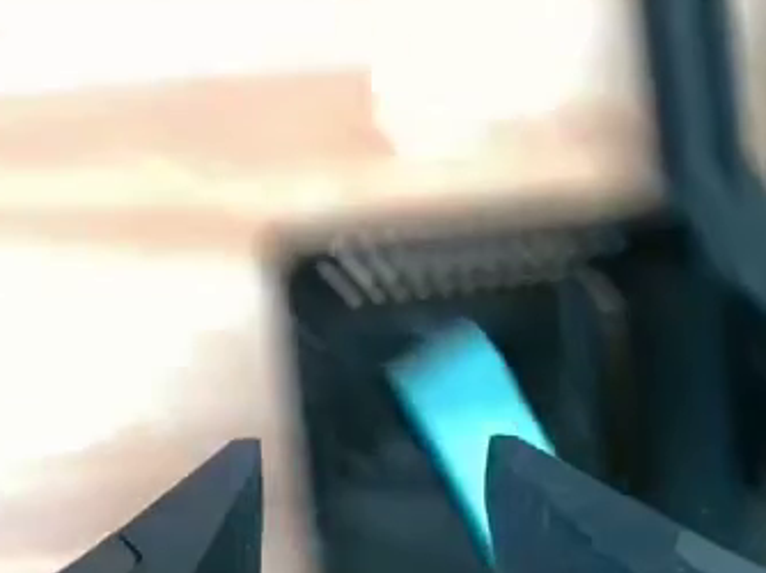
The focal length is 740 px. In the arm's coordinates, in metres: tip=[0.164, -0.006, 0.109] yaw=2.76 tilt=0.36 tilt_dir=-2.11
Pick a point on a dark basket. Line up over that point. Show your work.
Dark basket: at (322, 386)
Spot straight below the gripper: (322, 398)
Offset right in the picture ≈ -0.001 m
Offset up in the picture ≈ 0.004 m
Picture right, in the arm's axes = (cos(yaw), sin(yaw)) = (cos(2.76), sin(2.76)) = (-0.928, 0.372)
Picture up, in the arm's axes = (-sin(yaw), cos(yaw)) = (-0.372, -0.928)
Move = offset right · picture right + offset up · picture up = -0.001 · (-0.928, 0.372) + 0.004 · (-0.372, -0.928) = (-0.001, -0.004) m
Target = tip + move = (0.164, -0.006) + (-0.001, -0.004) = (0.163, -0.010) m
Distance to move = √((-0.001)² + (-0.004)²) = 0.004 m
Already lined up (within 0.02 m)? 0.004 < 0.02, so yes
